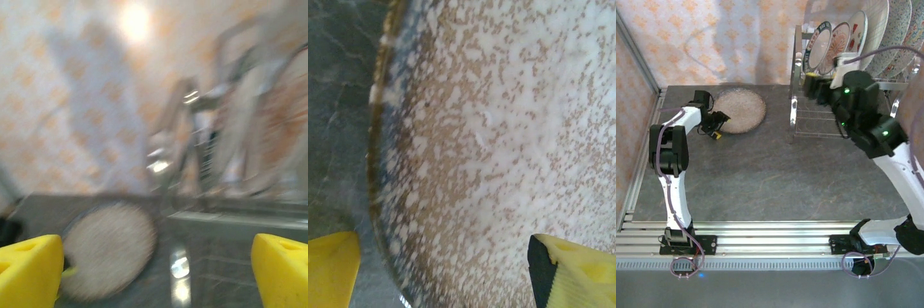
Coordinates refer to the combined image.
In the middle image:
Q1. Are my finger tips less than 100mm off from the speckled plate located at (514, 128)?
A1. yes

